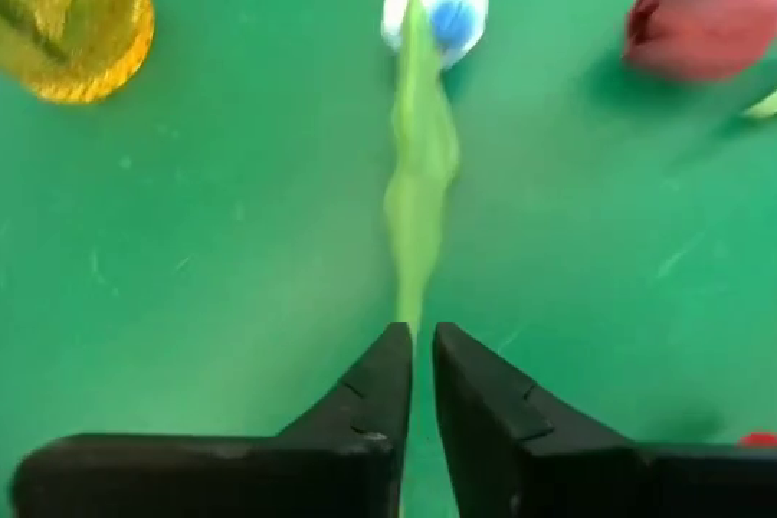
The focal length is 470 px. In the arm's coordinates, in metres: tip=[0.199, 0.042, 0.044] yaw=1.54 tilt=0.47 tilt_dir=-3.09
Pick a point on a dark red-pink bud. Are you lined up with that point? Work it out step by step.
Dark red-pink bud: pixel (697, 41)
Spot straight below the gripper: (400, 337)
Offset right in the image ≈ 0.087 m
Offset up in the image ≈ 0.087 m
Image right, in the arm's axes = (cos(yaw), sin(yaw)) = (cos(1.54), sin(1.54)) = (0.031, 1.000)
Image up, in the arm's axes = (-sin(yaw), cos(yaw)) = (-1.000, 0.031)
Move = offset right · image right + offset up · image up = 0.087 · (0.031, 1.000) + 0.087 · (-1.000, 0.031) = (-0.084, 0.090) m
Goal = tip + move = (0.199, 0.042) + (-0.084, 0.090) = (0.115, 0.132) m
Length of the move = √((-0.084)² + 0.090²) = 0.123 m
Lined up (within 0.02 m)? 0.123 ≥ 0.02, so no
